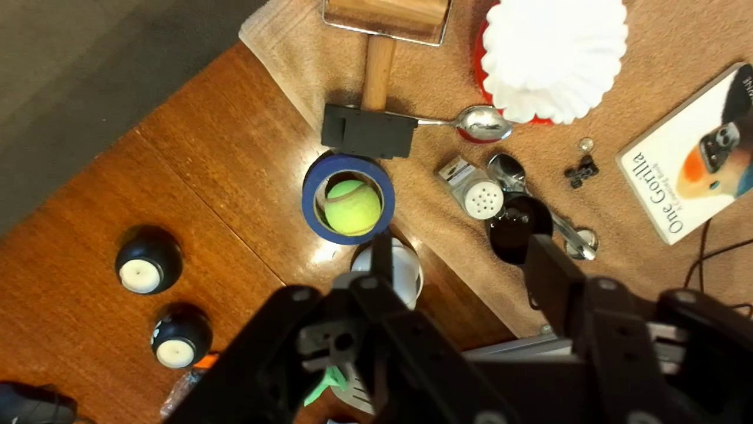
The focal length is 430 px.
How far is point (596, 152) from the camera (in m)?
0.536
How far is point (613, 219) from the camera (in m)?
0.572
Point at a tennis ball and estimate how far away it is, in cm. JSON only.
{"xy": [351, 204], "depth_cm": 47.0}
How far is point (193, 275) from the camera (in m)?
0.530
